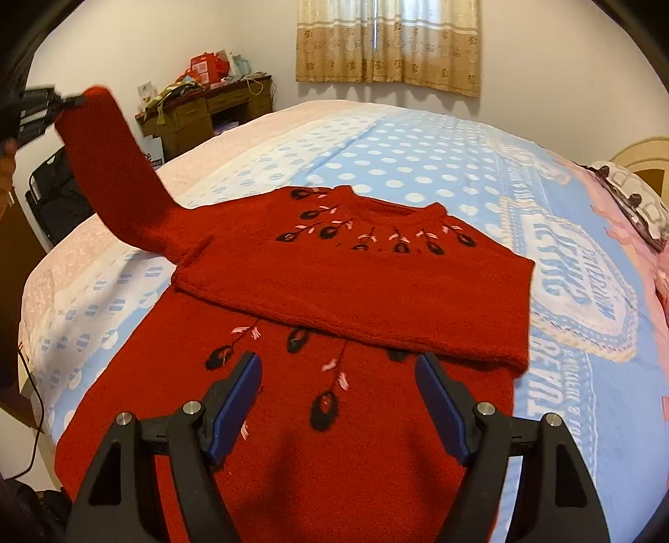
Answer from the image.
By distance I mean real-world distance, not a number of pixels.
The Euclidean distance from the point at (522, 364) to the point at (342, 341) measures 6.1 inches.
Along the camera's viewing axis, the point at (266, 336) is 8.4 inches out.
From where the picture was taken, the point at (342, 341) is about 8.2 inches away.
